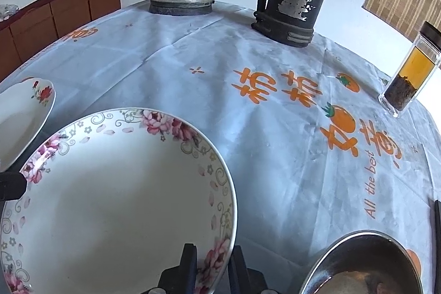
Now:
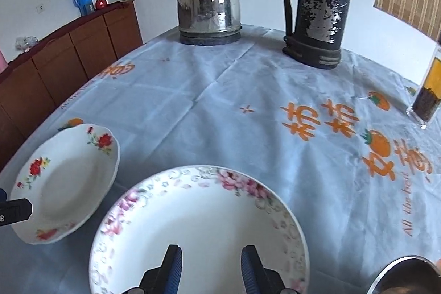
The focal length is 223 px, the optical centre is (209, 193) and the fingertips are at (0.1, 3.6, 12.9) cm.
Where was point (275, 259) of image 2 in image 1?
[200, 213]
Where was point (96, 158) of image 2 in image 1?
[35, 111]
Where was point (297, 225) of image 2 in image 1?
[227, 172]
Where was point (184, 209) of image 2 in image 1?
[105, 157]
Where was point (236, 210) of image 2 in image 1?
[158, 155]
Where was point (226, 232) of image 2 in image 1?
[145, 178]
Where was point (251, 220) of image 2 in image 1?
[173, 165]
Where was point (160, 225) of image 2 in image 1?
[79, 173]
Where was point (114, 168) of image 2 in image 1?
[45, 117]
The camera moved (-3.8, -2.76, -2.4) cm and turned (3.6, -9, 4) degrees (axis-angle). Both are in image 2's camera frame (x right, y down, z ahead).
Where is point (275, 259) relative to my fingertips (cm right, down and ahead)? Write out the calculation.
In image 1: (200, 213)
Lens distortion: too large to triangulate
Estimated depth ≈ 17.6 cm
Right of the camera ≈ 5.5 cm
Down from the camera ≈ 5.5 cm
Offset = (right, down, depth) − fingertips = (5.5, 5.5, 17.6) − (0.1, 3.6, 12.9) = (5.4, 1.9, 4.7) cm
Between the fingers? no
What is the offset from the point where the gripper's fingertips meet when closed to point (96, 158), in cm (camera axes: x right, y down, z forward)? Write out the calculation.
In image 1: (35, 111)
Lens distortion: too large to triangulate
Estimated depth ≈ 25.7 cm
Right of the camera ≈ -14.6 cm
Down from the camera ≈ -4.5 cm
Offset = (right, down, depth) − fingertips = (-14.6, -4.5, 25.7) − (0.1, 3.6, 12.9) = (-14.7, -8.1, 12.8) cm
Between the fingers? no
